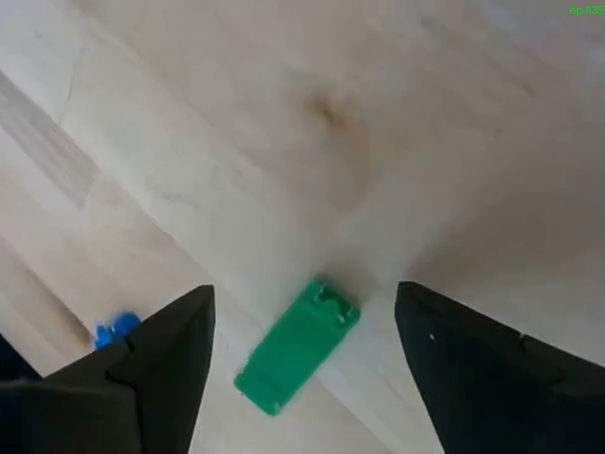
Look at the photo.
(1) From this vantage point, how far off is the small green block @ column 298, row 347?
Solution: Roughly 5 inches.
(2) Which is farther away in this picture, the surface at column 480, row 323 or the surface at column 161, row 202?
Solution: Looks like the surface at column 161, row 202.
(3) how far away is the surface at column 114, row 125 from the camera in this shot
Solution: That's 5 inches.
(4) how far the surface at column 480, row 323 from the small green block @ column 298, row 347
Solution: They're about 2 inches apart.
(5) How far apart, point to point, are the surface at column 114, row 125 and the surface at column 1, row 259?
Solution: roughly 6 inches
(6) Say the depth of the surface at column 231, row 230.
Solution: 5 inches or so.
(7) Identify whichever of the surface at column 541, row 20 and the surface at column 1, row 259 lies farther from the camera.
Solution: The surface at column 1, row 259, by depth.
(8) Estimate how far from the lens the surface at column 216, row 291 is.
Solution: Maybe 6 inches.
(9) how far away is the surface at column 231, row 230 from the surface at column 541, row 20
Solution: Roughly 4 inches.
